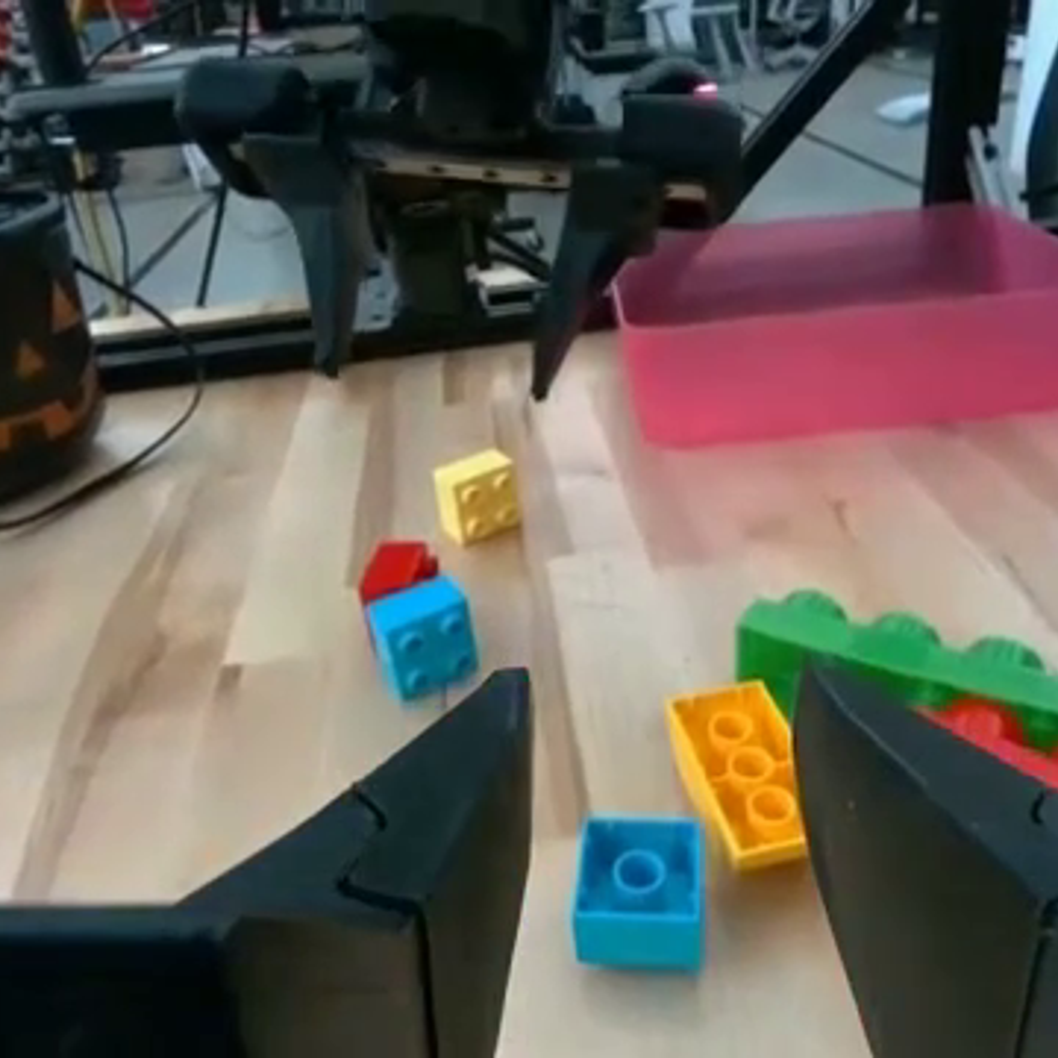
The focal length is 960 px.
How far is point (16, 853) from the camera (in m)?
0.29
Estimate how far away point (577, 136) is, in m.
0.32
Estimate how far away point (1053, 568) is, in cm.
37.4
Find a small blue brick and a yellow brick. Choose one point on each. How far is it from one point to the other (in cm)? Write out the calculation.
Small blue brick: at (639, 909), depth ≈ 23.3 cm
Yellow brick: at (474, 483), depth ≈ 42.0 cm
Difference in the image plane ≈ 13.1 cm
Depth difference = 42.0 - 23.3 = 18.7 cm
Straight-line distance = sqrt(difference in the image plane^2 + depth difference^2) = sqrt(13.1^2 + 18.7^2) = 22.8 cm
